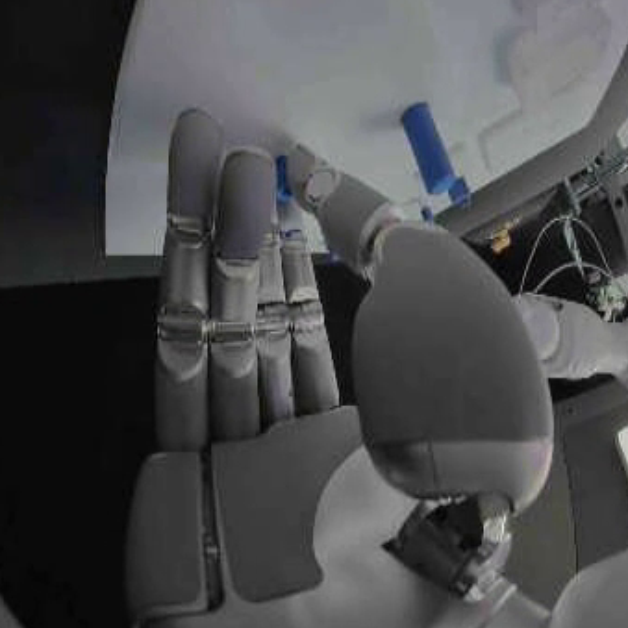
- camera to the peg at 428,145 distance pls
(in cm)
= 9.5
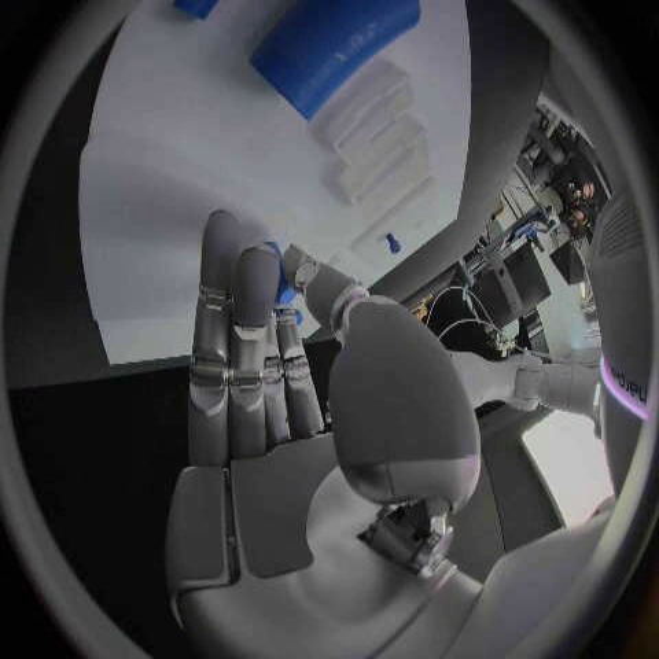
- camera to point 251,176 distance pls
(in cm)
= 8.6
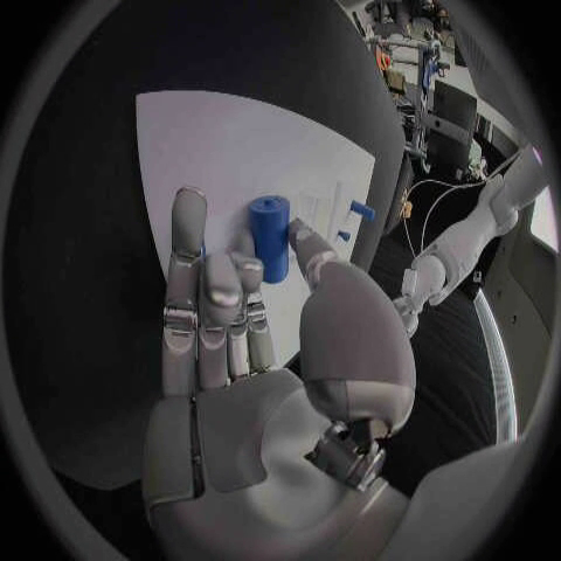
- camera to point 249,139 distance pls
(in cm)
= 9.9
